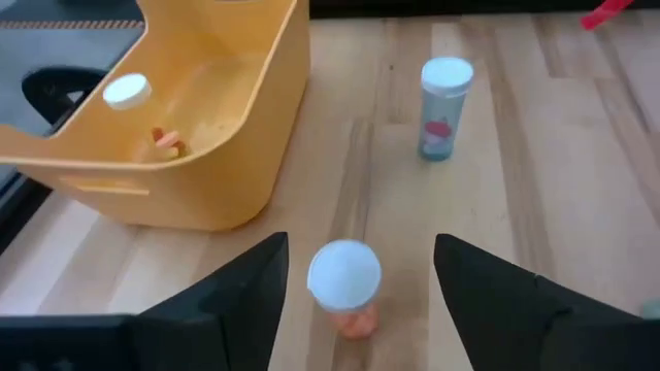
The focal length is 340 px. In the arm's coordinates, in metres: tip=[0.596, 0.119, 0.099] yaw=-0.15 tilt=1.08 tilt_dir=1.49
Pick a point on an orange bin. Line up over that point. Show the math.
Orange bin: at (197, 124)
Going straight down, the gripper lands at: (366, 268)
Error right in the picture ≈ -0.127 m
Error up in the picture ≈ 0.157 m
Picture right, in the arm's axes = (cos(yaw), sin(yaw)) = (cos(-0.15), sin(-0.15)) = (0.989, -0.149)
Picture up, in the arm's axes = (-sin(yaw), cos(yaw)) = (0.149, 0.989)
Move = error right × picture right + error up × picture up = -0.127 × (0.989, -0.149) + 0.157 × (0.149, 0.989) = (-0.102, 0.174) m
Goal = tip + move = (0.596, 0.119) + (-0.102, 0.174) = (0.494, 0.293) m
Distance to move = √((-0.102)² + 0.174²) = 0.202 m
Lined up before moving (within 0.02 m)? 0.202 ≥ 0.02, so no
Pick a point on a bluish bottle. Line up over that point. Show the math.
Bluish bottle: at (443, 107)
Going straight down, the gripper lands at: (366, 268)
Error right in the picture ≈ 0.048 m
Error up in the picture ≈ 0.095 m
Picture right, in the arm's axes = (cos(yaw), sin(yaw)) = (cos(-0.15), sin(-0.15)) = (0.989, -0.149)
Picture up, in the arm's axes = (-sin(yaw), cos(yaw)) = (0.149, 0.989)
Move = error right × picture right + error up × picture up = 0.048 × (0.989, -0.149) + 0.095 × (0.149, 0.989) = (0.062, 0.087) m
Goal = tip + move = (0.596, 0.119) + (0.062, 0.087) = (0.658, 0.206) m
Distance to move = √(0.062² + 0.087²) = 0.107 m
Lined up before moving (within 0.02 m)? 0.107 ≥ 0.02, so no
